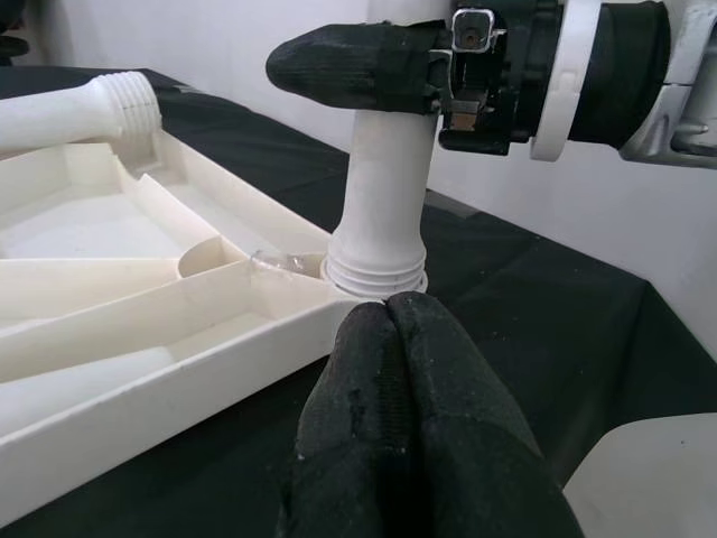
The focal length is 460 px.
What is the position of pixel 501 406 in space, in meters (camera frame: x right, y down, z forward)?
(0.019, 0.019, 0.064)

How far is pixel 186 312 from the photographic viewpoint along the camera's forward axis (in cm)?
23.8

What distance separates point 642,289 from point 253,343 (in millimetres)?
327

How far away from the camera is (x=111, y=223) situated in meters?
0.333

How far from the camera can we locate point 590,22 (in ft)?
0.495

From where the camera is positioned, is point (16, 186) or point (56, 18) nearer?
point (16, 186)

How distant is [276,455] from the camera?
0.204 m

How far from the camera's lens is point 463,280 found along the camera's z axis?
349mm

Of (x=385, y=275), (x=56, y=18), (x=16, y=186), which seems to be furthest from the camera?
(x=56, y=18)

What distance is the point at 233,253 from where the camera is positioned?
26.9 centimetres

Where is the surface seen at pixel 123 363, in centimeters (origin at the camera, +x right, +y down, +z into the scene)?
(-11.1, 4.3, 21.0)

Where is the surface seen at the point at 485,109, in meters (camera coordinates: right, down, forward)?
(0.046, -0.060, 0.170)

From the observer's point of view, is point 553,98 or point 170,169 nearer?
point 553,98

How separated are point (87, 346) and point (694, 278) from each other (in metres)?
0.416

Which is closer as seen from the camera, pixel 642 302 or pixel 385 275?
pixel 385 275

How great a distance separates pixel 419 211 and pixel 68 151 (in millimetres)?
289

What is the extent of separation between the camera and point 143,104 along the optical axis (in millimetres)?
370

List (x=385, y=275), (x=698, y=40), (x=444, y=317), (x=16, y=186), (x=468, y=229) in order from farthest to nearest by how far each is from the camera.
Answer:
(x=468, y=229)
(x=16, y=186)
(x=385, y=275)
(x=698, y=40)
(x=444, y=317)

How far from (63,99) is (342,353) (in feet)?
1.205

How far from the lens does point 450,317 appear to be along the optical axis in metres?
0.085

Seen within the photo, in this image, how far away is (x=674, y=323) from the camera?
1.190 feet

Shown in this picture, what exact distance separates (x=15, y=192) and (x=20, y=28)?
3.202ft

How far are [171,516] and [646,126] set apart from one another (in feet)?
0.748
